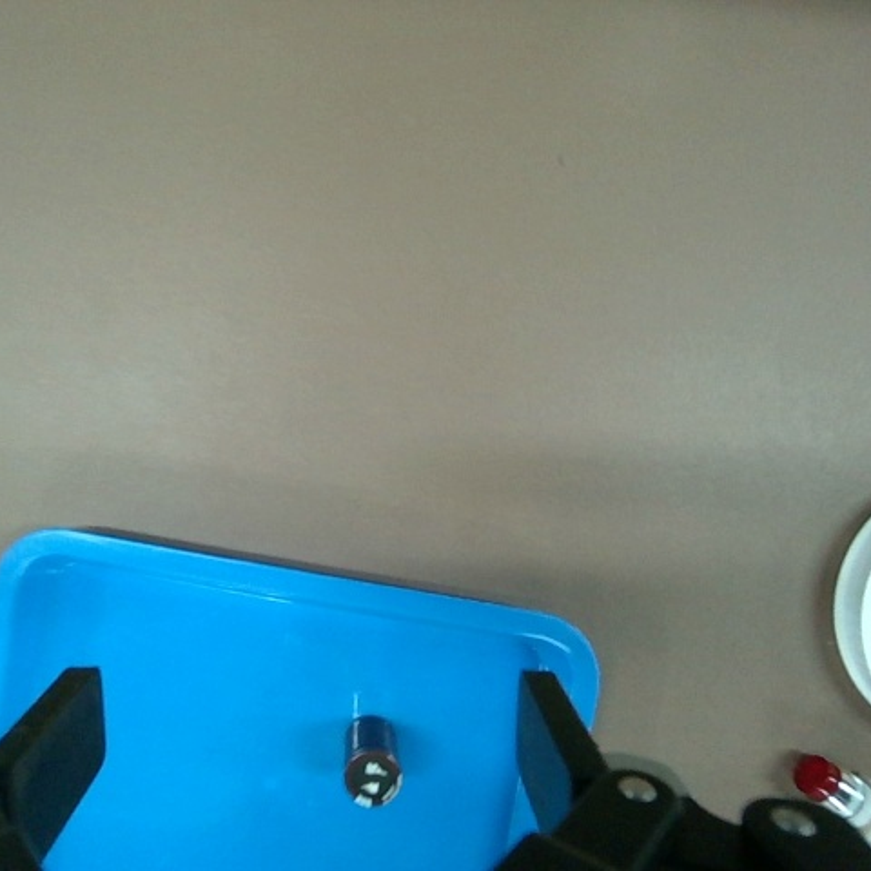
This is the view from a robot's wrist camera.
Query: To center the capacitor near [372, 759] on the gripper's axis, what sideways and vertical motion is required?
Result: 2.0 centimeters to the right and 11.7 centimeters down to line up with the capacitor near [372, 759].
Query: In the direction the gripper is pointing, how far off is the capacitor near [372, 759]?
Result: 18.6 centimeters in the pointing direction.
